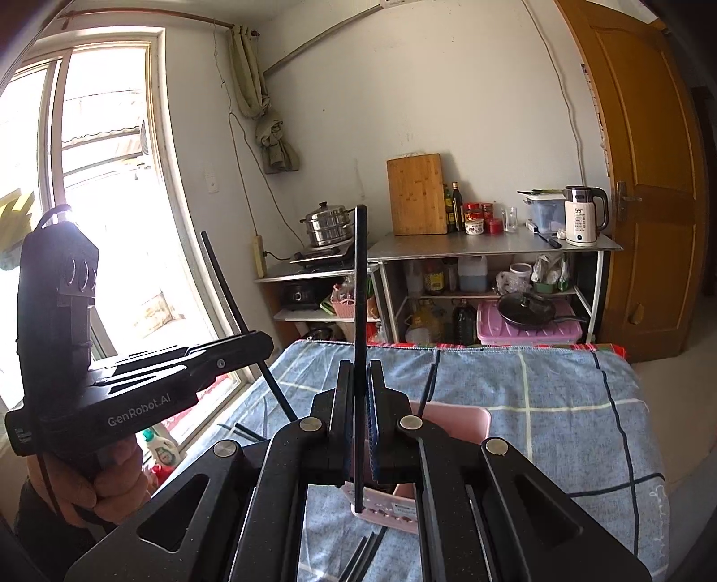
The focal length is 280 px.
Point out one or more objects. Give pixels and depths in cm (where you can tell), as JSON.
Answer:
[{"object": "pink basket", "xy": [452, 418], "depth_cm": 24.7}, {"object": "window", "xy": [89, 178]}]

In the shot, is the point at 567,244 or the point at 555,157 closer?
the point at 567,244

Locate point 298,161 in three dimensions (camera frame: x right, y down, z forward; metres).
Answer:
(-0.376, -0.897, 1.595)

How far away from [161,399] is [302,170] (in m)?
1.788

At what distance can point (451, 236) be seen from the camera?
132.0 centimetres

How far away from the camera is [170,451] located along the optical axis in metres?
0.917

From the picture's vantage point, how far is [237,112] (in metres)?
1.244

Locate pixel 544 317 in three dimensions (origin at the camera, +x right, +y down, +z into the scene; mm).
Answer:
(850, 75, 1038)

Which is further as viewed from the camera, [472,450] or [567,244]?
[567,244]

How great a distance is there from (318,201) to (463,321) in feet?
3.808

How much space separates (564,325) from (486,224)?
0.640m

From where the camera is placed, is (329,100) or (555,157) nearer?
(555,157)

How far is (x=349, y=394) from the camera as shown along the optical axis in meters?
0.097

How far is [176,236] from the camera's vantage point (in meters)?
1.143

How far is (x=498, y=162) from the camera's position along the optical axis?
1.180 m

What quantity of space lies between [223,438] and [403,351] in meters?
0.405

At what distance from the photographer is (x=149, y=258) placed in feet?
9.551

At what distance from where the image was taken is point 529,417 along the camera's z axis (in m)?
0.330
